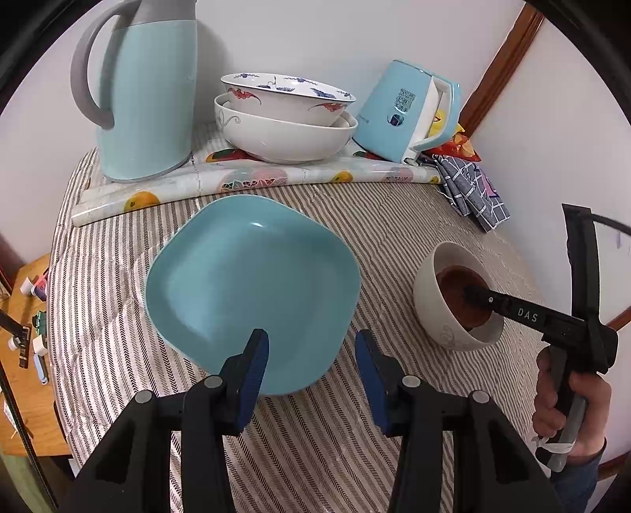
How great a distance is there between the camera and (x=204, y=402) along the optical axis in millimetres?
65

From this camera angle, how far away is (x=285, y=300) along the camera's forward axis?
0.632 feet

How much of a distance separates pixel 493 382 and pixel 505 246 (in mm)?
392

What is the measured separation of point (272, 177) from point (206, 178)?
74 mm

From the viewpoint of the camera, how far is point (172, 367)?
5.79 inches

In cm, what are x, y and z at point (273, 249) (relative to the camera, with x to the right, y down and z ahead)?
(-3.3, -2.1, 20.7)

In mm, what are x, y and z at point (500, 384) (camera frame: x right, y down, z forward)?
(262, 154, 235)

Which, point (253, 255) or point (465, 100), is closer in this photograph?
point (253, 255)

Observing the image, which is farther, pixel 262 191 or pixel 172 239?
pixel 262 191

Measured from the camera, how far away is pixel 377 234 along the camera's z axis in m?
0.291

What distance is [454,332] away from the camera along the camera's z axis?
0.182 metres

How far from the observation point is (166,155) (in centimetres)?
21.4

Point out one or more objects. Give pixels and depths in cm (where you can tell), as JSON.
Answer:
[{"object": "rolled fruit-print mat", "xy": [252, 182], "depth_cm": 24.6}, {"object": "teal kettle", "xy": [406, 115], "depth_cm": 33.1}, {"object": "white bowl", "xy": [433, 300], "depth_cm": 19.4}, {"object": "square teal plate", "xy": [252, 292], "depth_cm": 18.7}, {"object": "teal thermos jug", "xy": [146, 91]}]

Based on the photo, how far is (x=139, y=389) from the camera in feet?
0.422

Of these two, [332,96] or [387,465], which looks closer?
[387,465]

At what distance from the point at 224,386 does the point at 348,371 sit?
13.8cm

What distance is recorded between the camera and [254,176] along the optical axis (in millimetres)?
244

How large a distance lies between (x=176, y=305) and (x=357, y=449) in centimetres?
18.1
